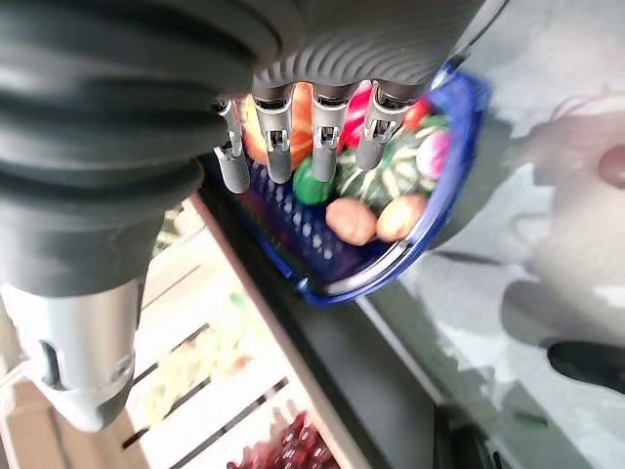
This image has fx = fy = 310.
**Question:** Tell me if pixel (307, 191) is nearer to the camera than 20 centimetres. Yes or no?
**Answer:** no

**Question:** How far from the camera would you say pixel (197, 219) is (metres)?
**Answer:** around 0.446 metres

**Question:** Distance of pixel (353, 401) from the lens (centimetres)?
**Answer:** around 41.7 centimetres

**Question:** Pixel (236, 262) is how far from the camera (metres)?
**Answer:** around 0.434 metres

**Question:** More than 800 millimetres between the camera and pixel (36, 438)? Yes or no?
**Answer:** no

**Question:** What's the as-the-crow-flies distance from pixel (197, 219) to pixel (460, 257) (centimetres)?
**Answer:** around 52.2 centimetres

